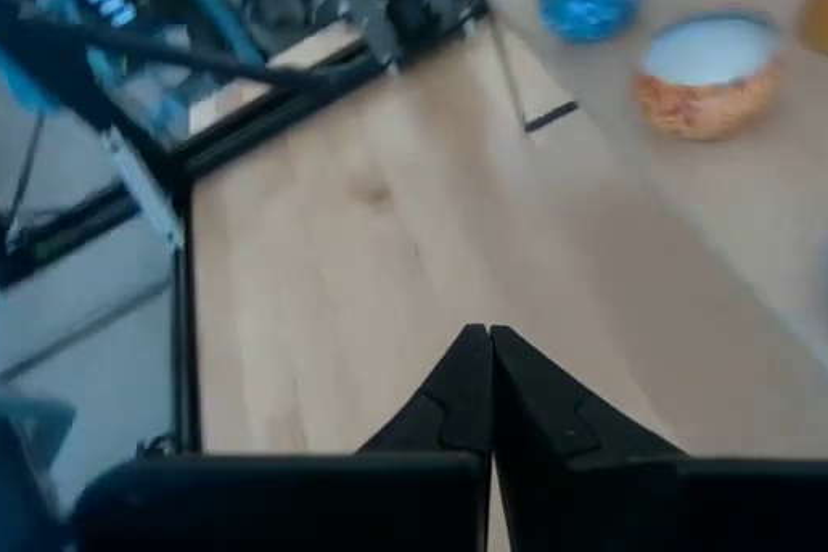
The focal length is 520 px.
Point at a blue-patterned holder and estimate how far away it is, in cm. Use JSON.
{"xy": [590, 15], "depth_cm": 29.9}
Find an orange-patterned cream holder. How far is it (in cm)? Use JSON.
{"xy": [711, 63], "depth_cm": 22.9}
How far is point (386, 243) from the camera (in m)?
0.487
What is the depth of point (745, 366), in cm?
32.1
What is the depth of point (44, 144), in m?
3.035
